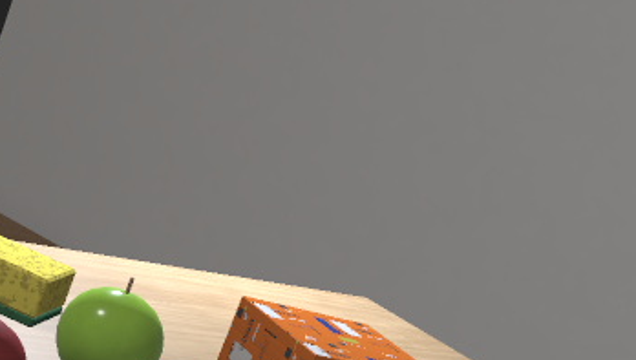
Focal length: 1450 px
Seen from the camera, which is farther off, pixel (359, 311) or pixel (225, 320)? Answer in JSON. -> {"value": "pixel (359, 311)"}
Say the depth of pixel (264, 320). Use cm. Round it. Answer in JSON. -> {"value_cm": 95}
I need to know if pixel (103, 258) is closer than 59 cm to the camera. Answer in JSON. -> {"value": false}
